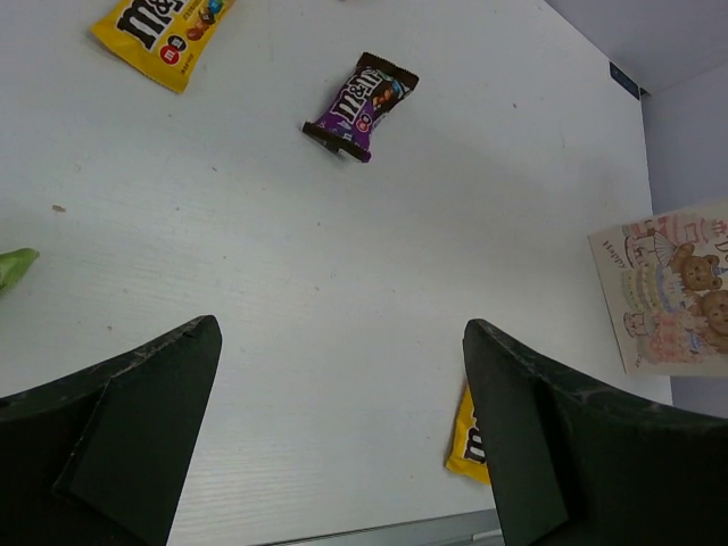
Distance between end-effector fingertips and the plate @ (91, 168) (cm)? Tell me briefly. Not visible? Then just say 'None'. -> None
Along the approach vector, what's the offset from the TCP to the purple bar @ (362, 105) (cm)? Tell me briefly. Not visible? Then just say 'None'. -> About 28.4cm along the axis.
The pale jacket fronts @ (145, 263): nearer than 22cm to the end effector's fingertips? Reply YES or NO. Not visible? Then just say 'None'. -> None
